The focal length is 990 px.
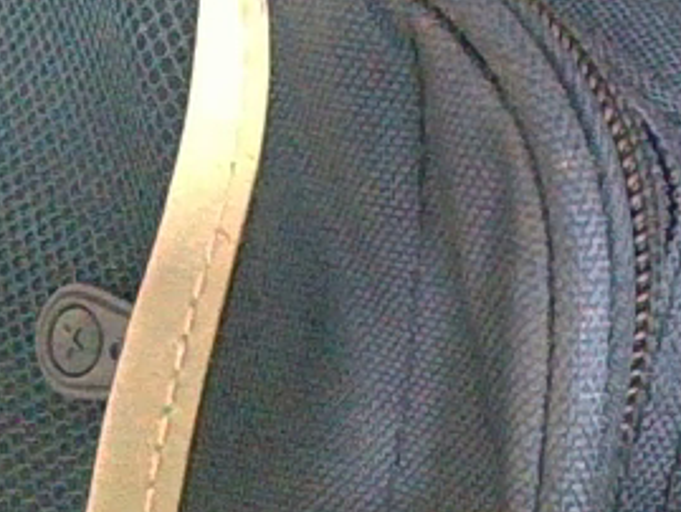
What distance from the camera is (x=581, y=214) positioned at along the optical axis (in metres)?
0.08

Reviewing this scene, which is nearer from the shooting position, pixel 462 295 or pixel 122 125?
pixel 462 295

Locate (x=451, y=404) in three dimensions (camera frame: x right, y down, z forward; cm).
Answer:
(1.1, 1.4, 9.4)

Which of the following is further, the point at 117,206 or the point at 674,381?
the point at 117,206

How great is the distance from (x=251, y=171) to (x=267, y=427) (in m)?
0.03

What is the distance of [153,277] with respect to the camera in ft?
0.36

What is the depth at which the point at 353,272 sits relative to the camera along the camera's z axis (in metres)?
0.10

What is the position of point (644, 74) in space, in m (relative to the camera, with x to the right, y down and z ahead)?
(0.030, -0.018, 0.093)

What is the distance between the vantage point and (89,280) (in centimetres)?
11.4

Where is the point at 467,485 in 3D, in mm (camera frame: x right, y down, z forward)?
(12, 22, 94)

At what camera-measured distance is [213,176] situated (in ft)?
0.35

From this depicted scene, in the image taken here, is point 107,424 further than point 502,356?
Yes

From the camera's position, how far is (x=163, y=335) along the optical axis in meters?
0.11

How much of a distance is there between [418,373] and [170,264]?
30mm

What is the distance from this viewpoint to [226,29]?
0.11 m

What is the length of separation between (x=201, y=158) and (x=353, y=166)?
18mm

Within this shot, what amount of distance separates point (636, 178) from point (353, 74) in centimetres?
3.1

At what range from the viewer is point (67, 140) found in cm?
11.7

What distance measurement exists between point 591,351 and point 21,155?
0.07 meters

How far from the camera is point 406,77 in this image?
9.6 cm
